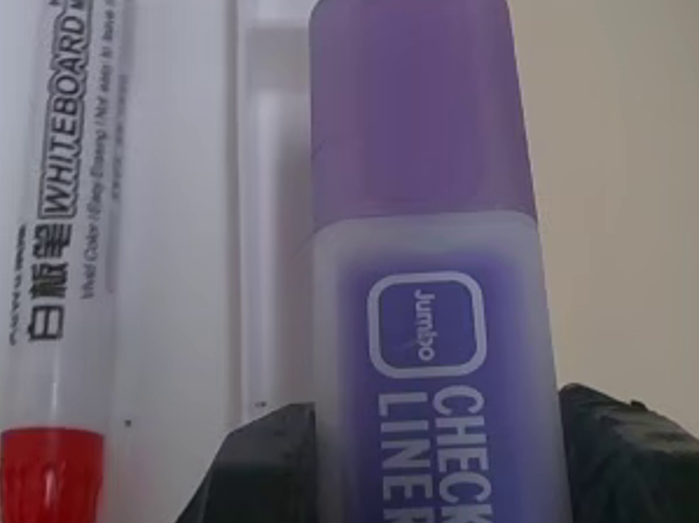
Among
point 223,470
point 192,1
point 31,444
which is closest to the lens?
point 223,470

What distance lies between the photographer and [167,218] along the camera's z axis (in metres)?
0.143

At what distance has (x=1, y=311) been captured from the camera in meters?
0.136

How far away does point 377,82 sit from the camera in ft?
0.334

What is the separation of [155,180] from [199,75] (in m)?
0.019

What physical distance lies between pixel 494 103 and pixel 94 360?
0.068m

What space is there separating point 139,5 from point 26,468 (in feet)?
0.256

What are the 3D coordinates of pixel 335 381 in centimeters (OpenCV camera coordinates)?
(-0.1, 1.1, 8.6)

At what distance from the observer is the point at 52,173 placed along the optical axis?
139 mm

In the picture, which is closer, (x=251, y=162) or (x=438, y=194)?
(x=438, y=194)

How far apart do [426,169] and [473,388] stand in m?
0.025

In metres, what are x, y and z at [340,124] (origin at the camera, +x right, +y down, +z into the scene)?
(-0.001, -0.014, 0.100)

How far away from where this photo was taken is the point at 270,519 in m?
0.072

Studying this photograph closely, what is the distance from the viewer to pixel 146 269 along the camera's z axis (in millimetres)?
140

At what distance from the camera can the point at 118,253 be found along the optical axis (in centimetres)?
14.0

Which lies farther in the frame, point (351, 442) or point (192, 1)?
point (192, 1)

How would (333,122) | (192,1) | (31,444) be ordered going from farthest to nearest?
1. (192,1)
2. (31,444)
3. (333,122)

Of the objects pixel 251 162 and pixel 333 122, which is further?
pixel 251 162

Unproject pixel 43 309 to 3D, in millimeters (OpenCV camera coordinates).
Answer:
(-43, 7, 131)

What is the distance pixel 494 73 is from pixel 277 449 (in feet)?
0.157

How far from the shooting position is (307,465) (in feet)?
0.270

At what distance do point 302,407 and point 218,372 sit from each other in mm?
45

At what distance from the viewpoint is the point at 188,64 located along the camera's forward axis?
5.99 inches
